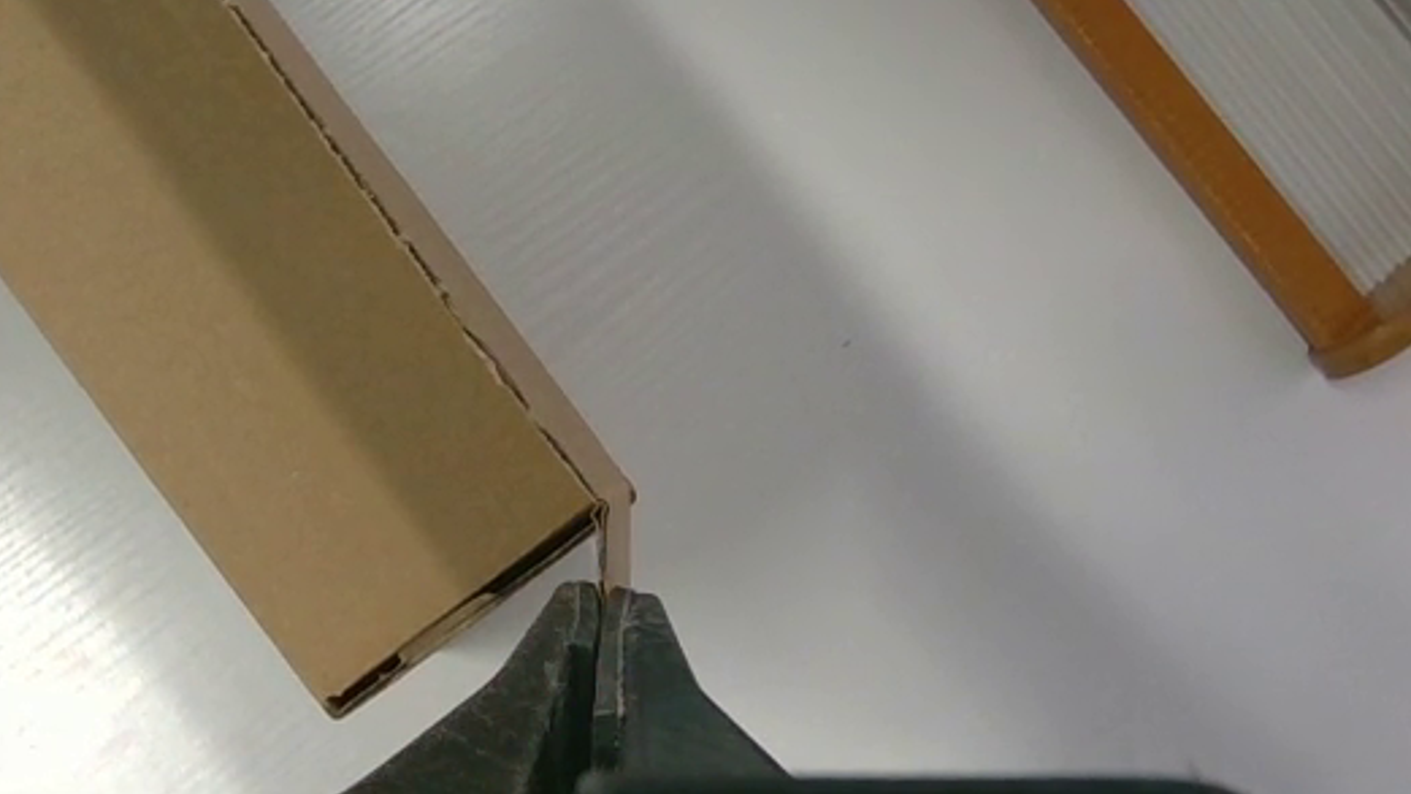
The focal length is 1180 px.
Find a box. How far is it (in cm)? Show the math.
Location: (220, 234)
Edges: (18, 299), (320, 74)
Size in the image = √((320 - 18)² + (299 - 74)²) = 377 px
Actual size ≈ 6.2 cm
Distance from the camera = focal length × actual size / size in the image = 1180 × 6.2 / 377 = 19.4 cm
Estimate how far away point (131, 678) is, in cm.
35.2
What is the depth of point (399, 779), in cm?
8.5
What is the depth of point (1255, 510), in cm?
39.7
